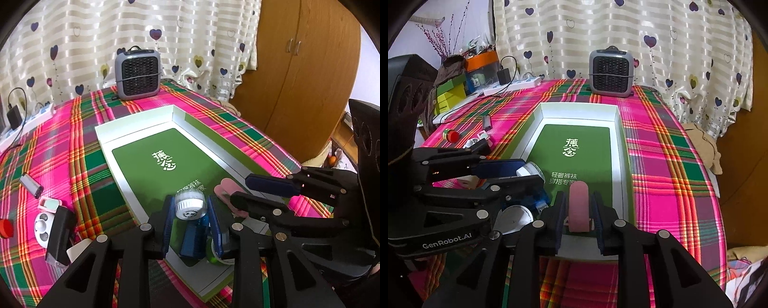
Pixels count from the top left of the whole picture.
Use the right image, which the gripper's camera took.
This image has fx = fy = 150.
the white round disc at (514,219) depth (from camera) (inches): 4.2
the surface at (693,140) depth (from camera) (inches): 17.4
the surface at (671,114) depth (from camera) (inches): 12.1
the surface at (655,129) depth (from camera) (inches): 9.9
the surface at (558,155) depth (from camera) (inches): 8.1
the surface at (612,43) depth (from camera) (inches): 18.7
